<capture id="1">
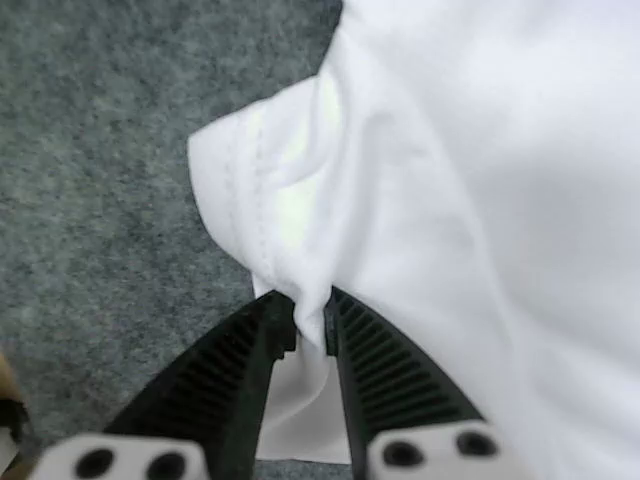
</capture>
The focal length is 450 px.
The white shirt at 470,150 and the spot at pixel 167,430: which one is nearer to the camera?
The spot at pixel 167,430 sits closer.
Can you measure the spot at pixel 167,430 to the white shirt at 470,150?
Around 8.6 cm, point to point.
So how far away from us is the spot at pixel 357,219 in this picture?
It's 11.3 cm away.
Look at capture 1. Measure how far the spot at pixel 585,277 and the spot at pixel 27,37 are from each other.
Roughly 14.0 cm in a straight line.
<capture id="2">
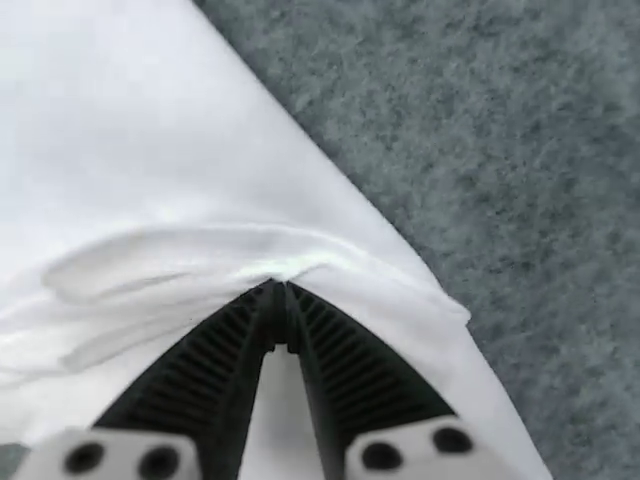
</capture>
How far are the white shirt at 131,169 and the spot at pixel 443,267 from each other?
It's about 8.7 cm.
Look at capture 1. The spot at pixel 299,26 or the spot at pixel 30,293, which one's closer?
It's the spot at pixel 299,26.
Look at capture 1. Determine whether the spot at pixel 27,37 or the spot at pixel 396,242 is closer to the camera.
That would be the spot at pixel 27,37.
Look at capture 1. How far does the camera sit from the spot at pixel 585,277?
Depth: 11.7 cm.
